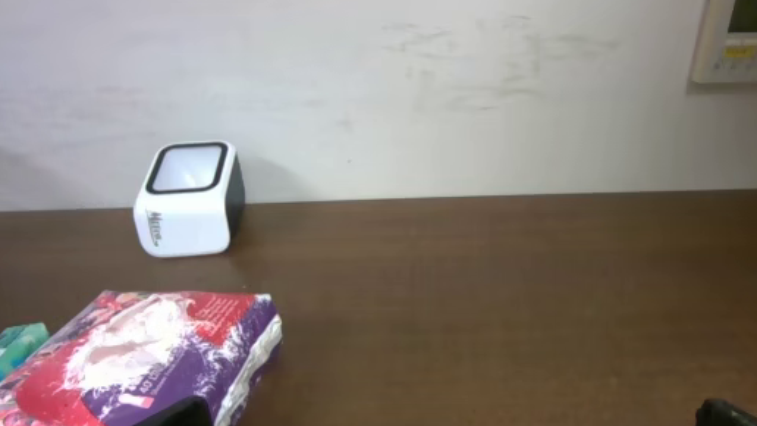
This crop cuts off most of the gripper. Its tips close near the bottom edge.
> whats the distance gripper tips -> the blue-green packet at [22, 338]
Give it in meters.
0.346m
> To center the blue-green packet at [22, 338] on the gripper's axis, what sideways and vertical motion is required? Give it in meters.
0.276m to the left, 0.108m down
